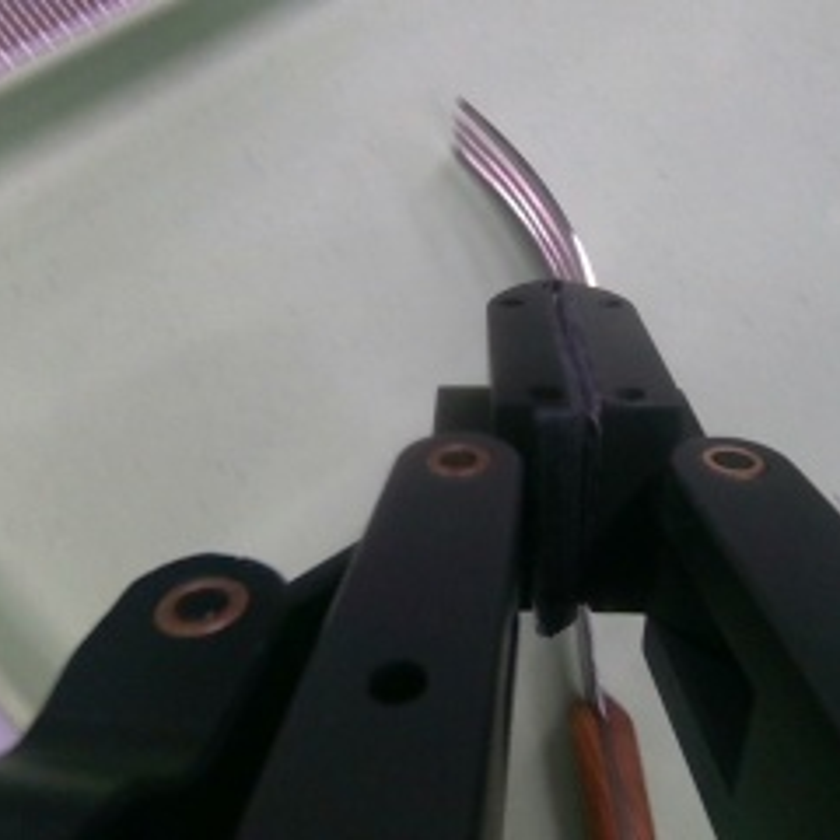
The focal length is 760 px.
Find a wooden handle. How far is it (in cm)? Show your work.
Position in the image: (607, 743)
Edges: (578, 776), (637, 765)
Size in pixels = √((637 − 578)² + (776 − 765)²) = 60 px
True size ≈ 1.1 cm
Depth = focal length × true size / size in pixels = 760 × 1.1 / 60 = 13.9 cm
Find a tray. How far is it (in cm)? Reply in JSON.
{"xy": [127, 295], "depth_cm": 12.6}
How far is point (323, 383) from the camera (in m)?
0.132
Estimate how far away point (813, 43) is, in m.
0.172
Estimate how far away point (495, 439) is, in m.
0.082
